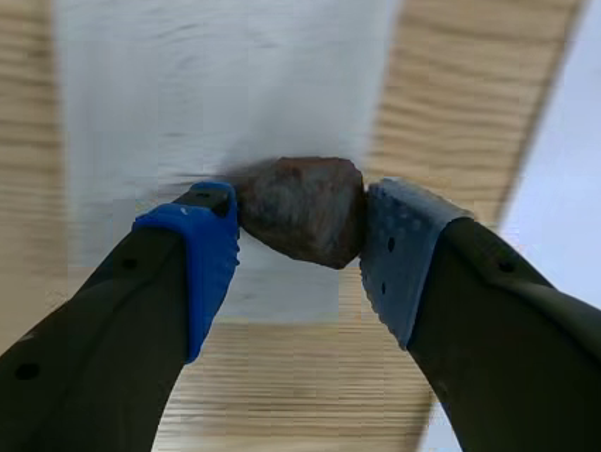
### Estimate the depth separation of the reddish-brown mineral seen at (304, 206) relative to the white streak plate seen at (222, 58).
approximately 2.6 cm

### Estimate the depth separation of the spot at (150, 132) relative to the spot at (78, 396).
approximately 4.1 cm

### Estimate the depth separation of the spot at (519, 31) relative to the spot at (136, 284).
approximately 2.6 cm

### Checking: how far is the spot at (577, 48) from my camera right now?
approximately 12.4 cm

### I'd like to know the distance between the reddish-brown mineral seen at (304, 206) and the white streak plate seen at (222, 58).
approximately 4.2 cm

